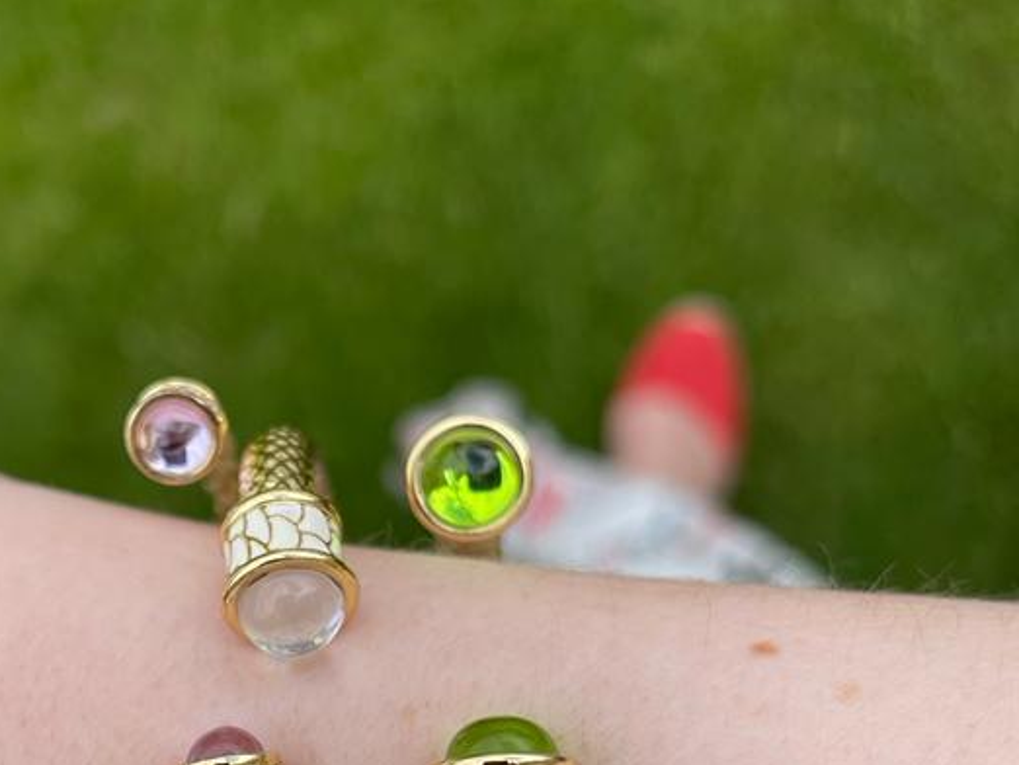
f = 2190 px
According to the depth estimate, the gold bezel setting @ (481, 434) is eight inches from the camera.
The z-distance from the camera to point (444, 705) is eight inches.
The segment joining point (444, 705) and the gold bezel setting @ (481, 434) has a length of one inch.
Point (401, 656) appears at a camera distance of eight inches.
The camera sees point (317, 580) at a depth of eight inches.
